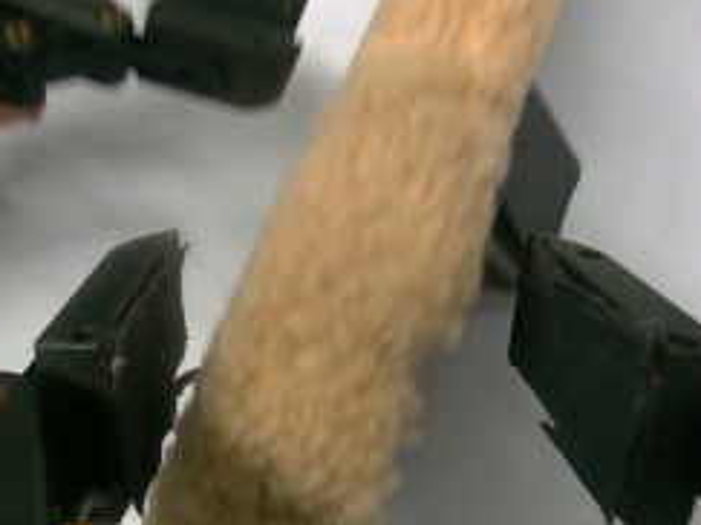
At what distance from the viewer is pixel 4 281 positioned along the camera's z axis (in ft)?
0.779

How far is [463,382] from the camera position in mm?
197

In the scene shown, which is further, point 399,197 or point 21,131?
point 21,131

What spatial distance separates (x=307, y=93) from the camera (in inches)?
10.20

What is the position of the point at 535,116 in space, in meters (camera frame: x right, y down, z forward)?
(0.058, -0.046, 0.204)

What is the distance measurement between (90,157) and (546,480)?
0.696ft

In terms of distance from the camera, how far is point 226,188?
9.55 inches

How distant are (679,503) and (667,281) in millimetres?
142

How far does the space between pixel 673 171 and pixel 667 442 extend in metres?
0.172

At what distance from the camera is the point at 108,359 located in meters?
0.065

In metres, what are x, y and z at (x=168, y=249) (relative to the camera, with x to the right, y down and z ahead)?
(-0.027, -0.002, 0.091)

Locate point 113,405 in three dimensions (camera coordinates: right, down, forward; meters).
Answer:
(-0.026, 0.016, 0.066)

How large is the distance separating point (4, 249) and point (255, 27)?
15.3 centimetres

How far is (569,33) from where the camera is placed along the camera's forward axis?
0.831ft

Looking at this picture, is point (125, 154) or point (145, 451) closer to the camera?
point (145, 451)

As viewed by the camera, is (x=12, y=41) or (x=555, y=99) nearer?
(x=12, y=41)

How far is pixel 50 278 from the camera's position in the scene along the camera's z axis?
0.235 m

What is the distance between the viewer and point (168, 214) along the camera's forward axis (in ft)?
0.791

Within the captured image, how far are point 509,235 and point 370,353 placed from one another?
108 millimetres

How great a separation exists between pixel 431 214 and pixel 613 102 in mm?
170

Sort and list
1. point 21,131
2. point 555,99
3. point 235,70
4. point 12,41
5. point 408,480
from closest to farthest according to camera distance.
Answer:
point 12,41 < point 235,70 < point 408,480 < point 555,99 < point 21,131

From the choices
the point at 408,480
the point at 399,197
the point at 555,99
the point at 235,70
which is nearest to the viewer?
the point at 399,197

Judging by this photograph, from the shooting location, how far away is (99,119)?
269 millimetres
